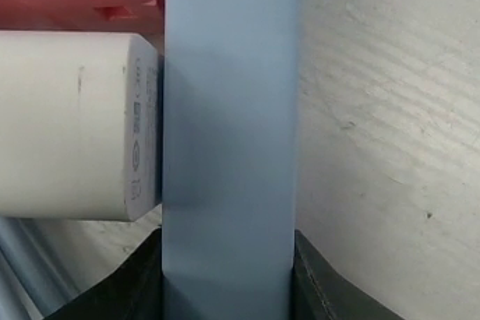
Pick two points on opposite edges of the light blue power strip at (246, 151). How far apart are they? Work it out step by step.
True span ≈ 2.6 cm
Edge pixels: (163, 150), (294, 152)
Apparent span = √((294 - 163)² + (152 - 150)²) = 131 px
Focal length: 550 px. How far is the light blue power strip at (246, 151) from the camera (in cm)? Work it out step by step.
Distance = focal length · true span / apparent span = 550 · 2.6 / 131 = 10.9 cm
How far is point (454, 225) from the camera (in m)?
0.146
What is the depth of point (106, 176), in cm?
8.7
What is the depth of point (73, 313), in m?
0.089
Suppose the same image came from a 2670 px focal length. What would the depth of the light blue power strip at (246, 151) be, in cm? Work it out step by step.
Distance = focal length · true span / apparent span = 2670 · 2.6 / 131 = 53.0 cm
